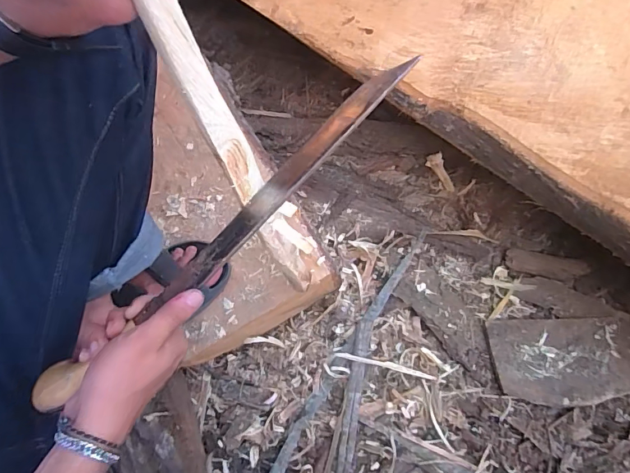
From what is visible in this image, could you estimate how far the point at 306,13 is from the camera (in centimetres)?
71.2

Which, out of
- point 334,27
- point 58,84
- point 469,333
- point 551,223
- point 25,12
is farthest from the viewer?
point 551,223

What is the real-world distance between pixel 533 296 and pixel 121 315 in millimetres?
745

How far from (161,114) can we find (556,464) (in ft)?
2.81

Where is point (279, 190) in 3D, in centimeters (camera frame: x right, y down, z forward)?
(-3.1, -4.0, 38.2)

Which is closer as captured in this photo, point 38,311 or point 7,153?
point 7,153

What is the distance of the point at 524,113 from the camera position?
2.088 ft

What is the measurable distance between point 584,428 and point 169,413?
2.226ft

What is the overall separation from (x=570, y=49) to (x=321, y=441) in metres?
0.71

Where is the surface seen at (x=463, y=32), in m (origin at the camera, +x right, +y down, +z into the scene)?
(0.215, -0.296, 0.642)

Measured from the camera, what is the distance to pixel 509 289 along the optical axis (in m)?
0.84

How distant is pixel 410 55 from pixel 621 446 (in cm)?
70.2

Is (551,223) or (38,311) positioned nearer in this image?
(38,311)

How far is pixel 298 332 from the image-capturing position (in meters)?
0.82

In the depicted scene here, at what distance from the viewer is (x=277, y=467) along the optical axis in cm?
73.2

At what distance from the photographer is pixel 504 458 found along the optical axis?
710 mm

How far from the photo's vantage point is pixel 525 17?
615mm

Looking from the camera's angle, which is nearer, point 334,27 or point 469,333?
point 334,27

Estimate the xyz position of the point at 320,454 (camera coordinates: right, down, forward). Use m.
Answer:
(0.009, 0.375, 0.753)

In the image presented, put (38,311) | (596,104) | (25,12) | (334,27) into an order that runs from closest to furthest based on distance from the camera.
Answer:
(25,12) < (38,311) < (596,104) < (334,27)

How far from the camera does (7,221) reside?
343mm

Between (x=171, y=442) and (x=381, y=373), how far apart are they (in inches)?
14.55

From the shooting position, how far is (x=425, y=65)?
0.67 meters
